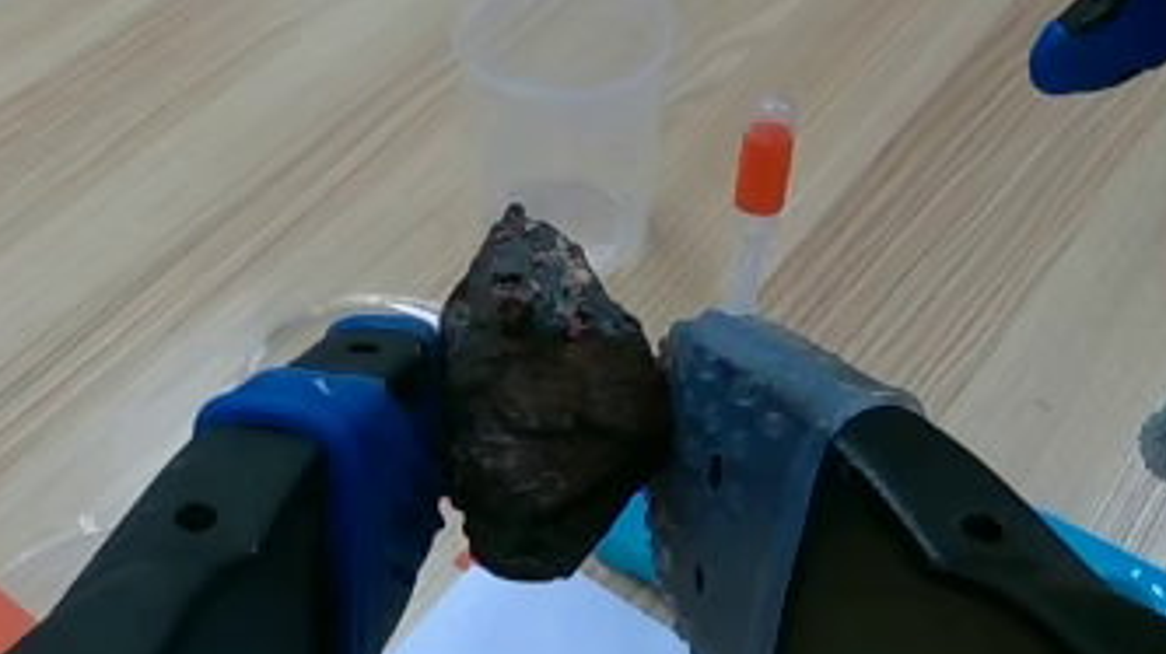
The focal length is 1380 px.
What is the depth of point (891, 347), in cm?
48.2
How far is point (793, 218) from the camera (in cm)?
52.8
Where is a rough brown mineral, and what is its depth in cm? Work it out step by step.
Pixel: (558, 393)
Opposite edges: (447, 395), (668, 389)
Size in the image = sqrt((668 - 447)**2 + (395 - 389)**2) = 221 px
Actual size ~ 2.3 cm
Depth = focal length * actual size / size in the image = 1380 * 2.3 / 221 = 14.4 cm
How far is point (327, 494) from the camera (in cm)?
11.6
